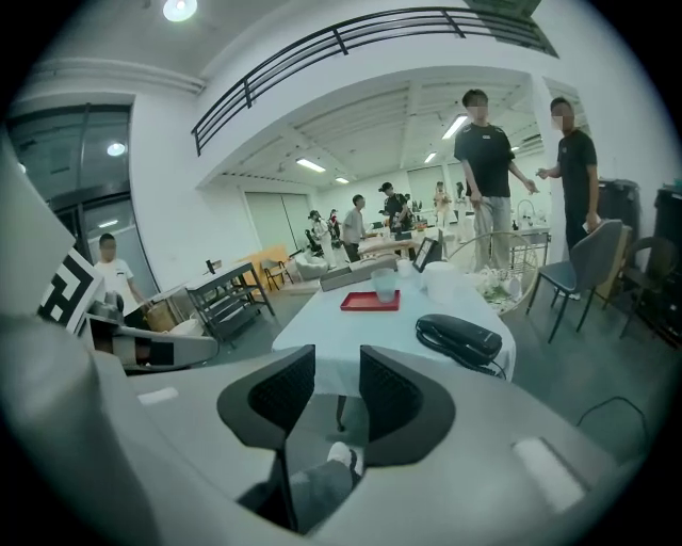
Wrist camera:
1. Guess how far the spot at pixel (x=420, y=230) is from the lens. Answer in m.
Its depth is about 2.07 metres.
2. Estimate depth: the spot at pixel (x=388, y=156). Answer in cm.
Looks like 393 centimetres.
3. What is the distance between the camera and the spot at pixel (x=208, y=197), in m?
It's about 2.59 metres away.
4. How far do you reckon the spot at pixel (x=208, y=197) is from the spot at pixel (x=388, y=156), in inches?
I'd say 182 inches.
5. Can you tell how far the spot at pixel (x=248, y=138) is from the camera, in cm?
Its depth is about 164 centimetres.
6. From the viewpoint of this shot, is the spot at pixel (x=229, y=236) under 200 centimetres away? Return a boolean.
false
